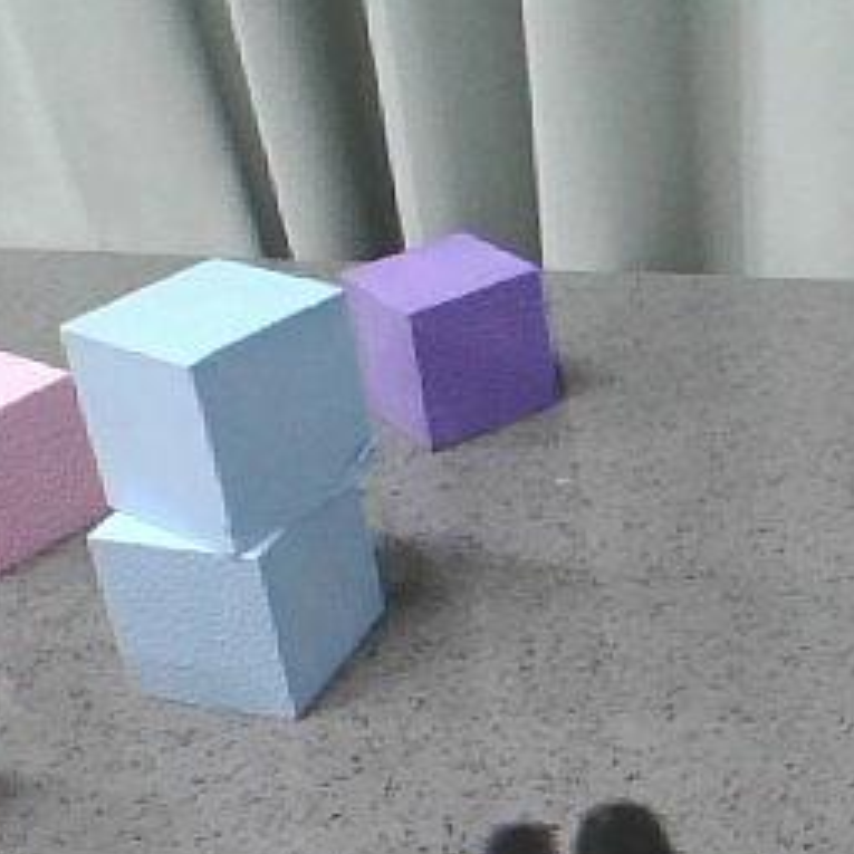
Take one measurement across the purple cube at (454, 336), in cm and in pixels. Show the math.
Actual size ~ 8.1 cm
Edge pixels: (431, 241), (479, 433)
Size in the image = sqrt((479 - 431)**2 + (433 - 241)**2) = 198 px
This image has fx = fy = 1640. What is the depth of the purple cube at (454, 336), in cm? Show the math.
Depth = focal length * actual size / size in the image = 1640 * 8.1 / 198 = 67.1 cm
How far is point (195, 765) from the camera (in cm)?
48.9
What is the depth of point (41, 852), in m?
0.462
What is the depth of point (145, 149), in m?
0.856
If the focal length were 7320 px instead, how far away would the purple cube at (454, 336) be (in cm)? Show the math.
Depth = focal length * actual size / size in the image = 7320 * 8.1 / 198 = 299.5 cm
